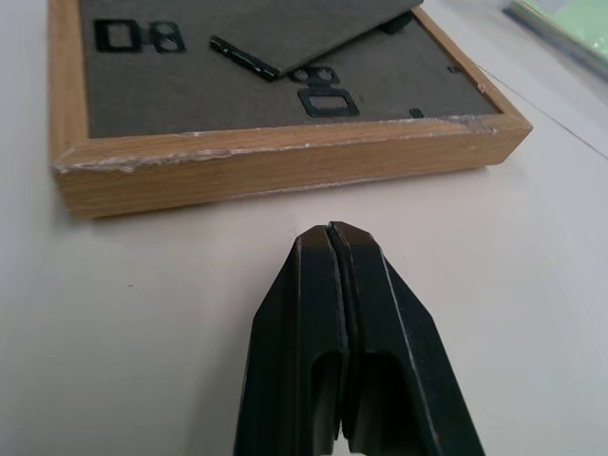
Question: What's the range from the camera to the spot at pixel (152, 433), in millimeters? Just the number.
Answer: 88

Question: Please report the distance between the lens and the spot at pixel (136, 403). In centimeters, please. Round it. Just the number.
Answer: 9

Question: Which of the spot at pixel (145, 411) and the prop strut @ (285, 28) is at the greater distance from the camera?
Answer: prop strut @ (285, 28)

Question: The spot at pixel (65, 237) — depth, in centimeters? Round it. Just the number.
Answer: 11

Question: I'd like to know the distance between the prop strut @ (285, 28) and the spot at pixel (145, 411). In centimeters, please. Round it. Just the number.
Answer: 14

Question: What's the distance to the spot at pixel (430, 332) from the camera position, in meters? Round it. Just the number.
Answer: 0.06

